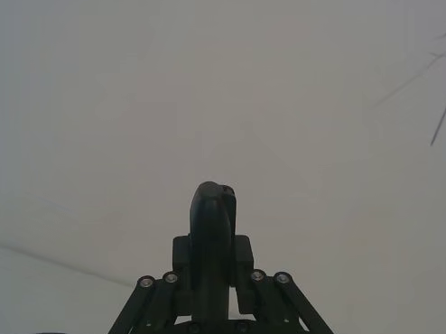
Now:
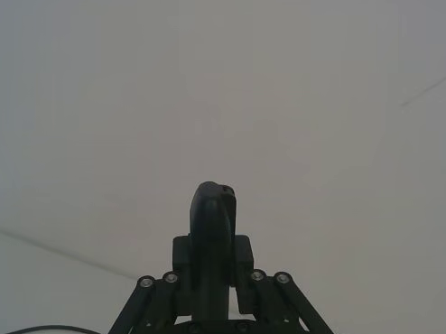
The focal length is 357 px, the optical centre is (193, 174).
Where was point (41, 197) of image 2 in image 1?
[34, 207]
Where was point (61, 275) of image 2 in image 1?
[54, 284]
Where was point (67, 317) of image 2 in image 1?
[59, 324]
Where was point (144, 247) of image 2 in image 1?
[134, 253]
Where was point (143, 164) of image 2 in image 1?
[130, 172]
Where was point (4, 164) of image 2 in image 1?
out of view
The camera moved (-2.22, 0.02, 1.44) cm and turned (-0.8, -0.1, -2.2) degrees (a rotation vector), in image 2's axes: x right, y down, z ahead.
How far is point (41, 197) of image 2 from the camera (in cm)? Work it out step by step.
Match in image 1: (34, 207)
Lens distortion: small
With the camera's turn undone = (34, 207) rotated by (0.8, 0.1, 2.2) degrees = (34, 196)
Disparity in x = 34 - 41 = -7 px, too small to triangulate
Depth by eye ≈ 69.6 cm
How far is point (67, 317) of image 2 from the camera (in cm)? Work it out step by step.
Match in image 1: (59, 324)
Lens distortion: small
With the camera's turn undone = (59, 324) rotated by (0.8, 0.1, 2.2) degrees = (55, 313)
Disparity in x = 55 - 67 = -12 px
Pixels from centre = 55 - 193 = -138 px
Depth = (focal length · move right - pixels from centre · move ahead) / disparity = (357 · (-2.22) - (-138) · 1.44) / (-12) = (-792.54 - (-198.72)) / (-12) = -593.82 / (-12) = 49.5 cm
